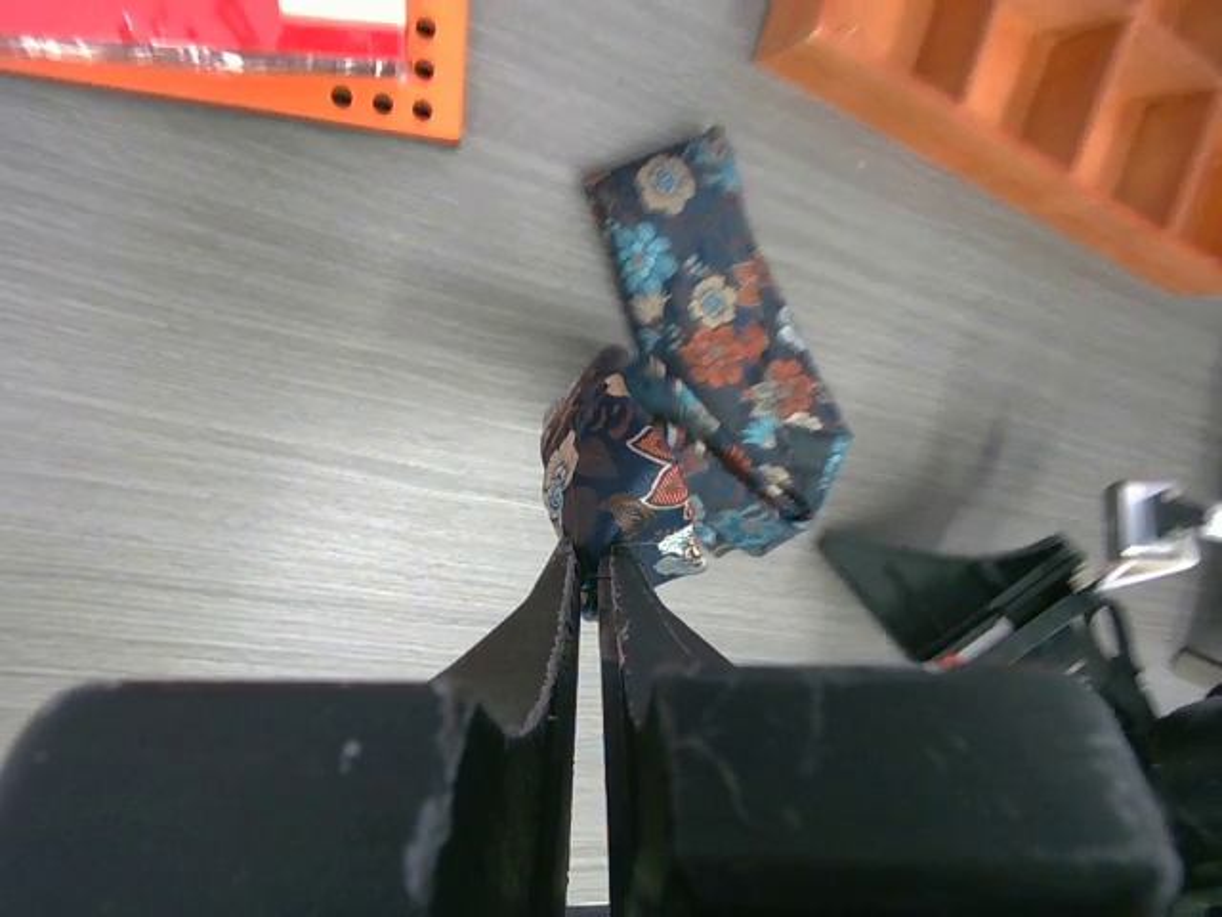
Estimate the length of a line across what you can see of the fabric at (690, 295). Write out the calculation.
True size ≈ 19.4 cm
Edges: (634, 162), (791, 535)
Apparent size = √((791 − 634)² + (535 − 162)²) = 405 px
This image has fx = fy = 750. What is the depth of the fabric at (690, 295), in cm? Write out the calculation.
Depth = focal length × true size / apparent size = 750 × 19.4 / 405 = 35.9 cm
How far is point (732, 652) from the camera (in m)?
0.428
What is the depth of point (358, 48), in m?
0.262
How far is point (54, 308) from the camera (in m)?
0.278
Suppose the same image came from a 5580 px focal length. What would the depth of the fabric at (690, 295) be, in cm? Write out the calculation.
Depth = focal length × true size / apparent size = 5580 × 19.4 / 405 = 267.3 cm
